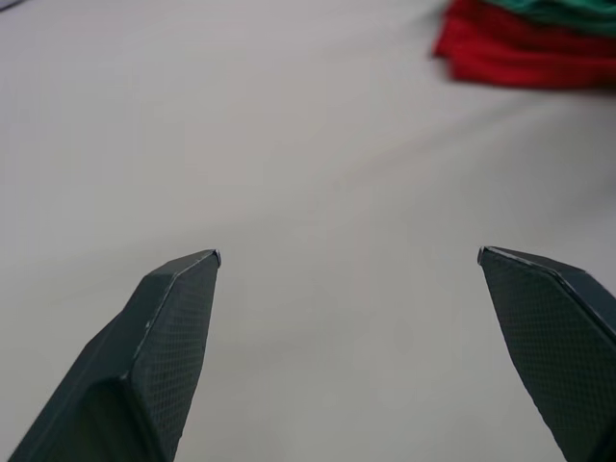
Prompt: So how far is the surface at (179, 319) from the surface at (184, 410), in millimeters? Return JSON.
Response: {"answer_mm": 18}

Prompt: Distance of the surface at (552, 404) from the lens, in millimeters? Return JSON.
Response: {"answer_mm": 72}

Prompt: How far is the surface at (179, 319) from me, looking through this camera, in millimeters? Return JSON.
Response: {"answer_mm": 71}

